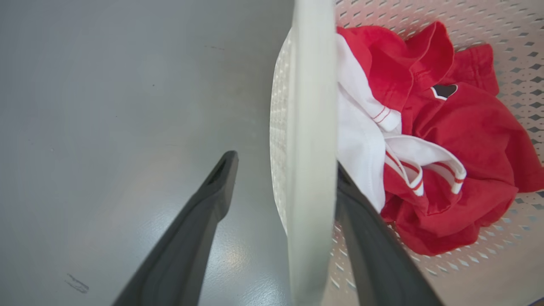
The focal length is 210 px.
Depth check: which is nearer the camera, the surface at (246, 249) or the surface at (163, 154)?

surface at (163, 154)

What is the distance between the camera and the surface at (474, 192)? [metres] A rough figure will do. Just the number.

0.16

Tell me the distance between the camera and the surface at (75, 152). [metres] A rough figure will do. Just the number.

0.17

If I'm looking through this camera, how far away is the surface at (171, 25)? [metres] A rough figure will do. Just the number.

0.18

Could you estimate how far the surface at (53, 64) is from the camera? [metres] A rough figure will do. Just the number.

0.16

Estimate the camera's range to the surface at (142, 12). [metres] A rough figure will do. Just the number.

0.17

